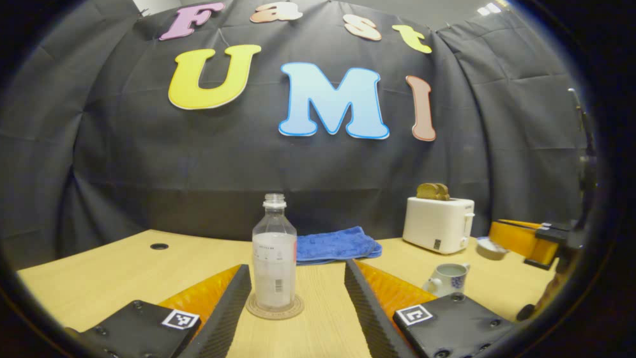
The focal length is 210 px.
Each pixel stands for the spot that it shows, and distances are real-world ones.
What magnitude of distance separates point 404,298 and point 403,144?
29.67 inches

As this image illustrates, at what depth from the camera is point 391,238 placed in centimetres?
72.6

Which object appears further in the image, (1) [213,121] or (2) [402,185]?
(2) [402,185]

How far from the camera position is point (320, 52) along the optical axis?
2.241 feet

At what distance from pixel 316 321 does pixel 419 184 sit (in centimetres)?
68.9

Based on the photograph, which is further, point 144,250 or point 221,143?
point 221,143

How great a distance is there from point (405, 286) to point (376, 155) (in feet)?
2.158

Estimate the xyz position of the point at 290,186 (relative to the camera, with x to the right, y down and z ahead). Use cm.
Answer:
(-8.8, 2.7, 64.6)

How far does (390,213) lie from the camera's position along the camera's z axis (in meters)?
0.726

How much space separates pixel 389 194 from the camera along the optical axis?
0.724 m

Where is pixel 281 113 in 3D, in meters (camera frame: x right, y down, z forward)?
(-0.116, -0.250, 0.643)

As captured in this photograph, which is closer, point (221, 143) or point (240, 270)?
point (240, 270)

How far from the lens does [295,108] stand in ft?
2.136

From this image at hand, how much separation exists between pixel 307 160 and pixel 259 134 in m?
0.183

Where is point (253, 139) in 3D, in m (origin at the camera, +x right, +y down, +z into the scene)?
(-0.207, -0.145, 0.621)

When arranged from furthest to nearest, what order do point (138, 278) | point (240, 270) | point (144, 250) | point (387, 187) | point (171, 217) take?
point (387, 187), point (171, 217), point (144, 250), point (138, 278), point (240, 270)

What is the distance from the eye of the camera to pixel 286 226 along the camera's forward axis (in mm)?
282

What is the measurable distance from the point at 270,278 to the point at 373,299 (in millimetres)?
220

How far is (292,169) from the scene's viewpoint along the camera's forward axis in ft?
2.125

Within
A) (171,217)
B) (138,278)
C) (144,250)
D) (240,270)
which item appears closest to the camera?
(240,270)

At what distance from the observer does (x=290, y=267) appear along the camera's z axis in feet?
0.911

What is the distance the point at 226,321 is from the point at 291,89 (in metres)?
0.729

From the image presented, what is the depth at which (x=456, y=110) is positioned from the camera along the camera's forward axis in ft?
2.760
